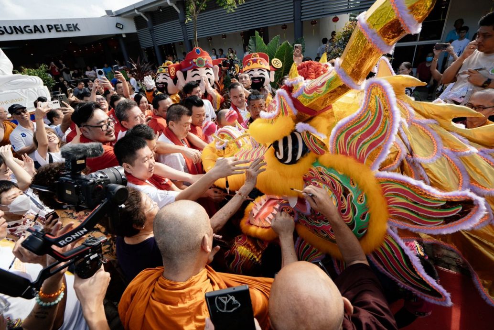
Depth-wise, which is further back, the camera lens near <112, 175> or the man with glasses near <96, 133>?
the man with glasses

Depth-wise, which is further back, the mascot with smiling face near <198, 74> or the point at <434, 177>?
the mascot with smiling face near <198, 74>

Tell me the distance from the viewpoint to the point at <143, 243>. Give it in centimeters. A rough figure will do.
113 centimeters

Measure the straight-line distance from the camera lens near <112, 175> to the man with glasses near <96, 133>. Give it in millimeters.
796 millimeters

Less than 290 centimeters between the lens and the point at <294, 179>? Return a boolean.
true

